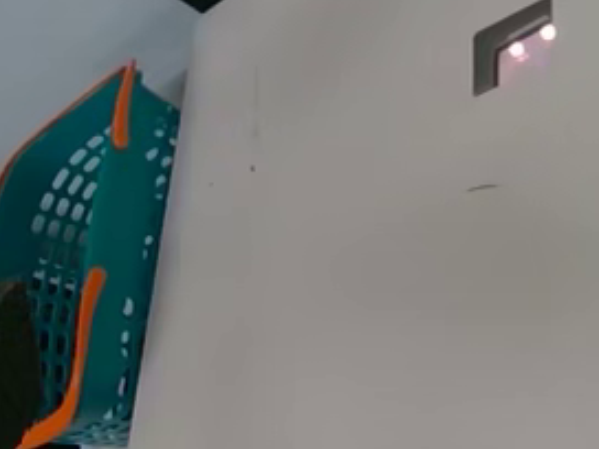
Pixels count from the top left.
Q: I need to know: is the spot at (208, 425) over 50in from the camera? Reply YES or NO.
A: NO.
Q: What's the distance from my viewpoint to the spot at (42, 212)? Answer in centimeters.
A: 106.1
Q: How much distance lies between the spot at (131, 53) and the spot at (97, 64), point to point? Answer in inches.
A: 2.0
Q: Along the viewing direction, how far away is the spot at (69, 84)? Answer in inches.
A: 44.8
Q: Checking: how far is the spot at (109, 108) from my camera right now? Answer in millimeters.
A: 959
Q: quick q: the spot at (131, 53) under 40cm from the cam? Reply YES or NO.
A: NO.
